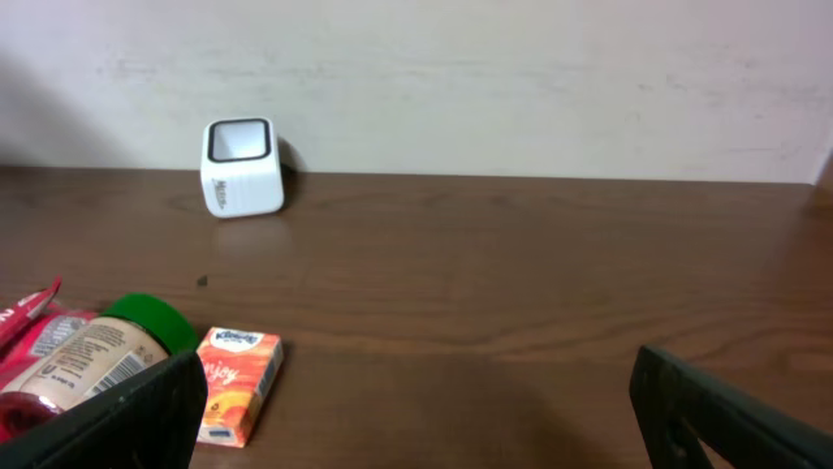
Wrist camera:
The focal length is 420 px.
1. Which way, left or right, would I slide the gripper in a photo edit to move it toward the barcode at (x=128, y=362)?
left
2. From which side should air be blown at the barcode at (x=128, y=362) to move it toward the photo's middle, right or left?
left
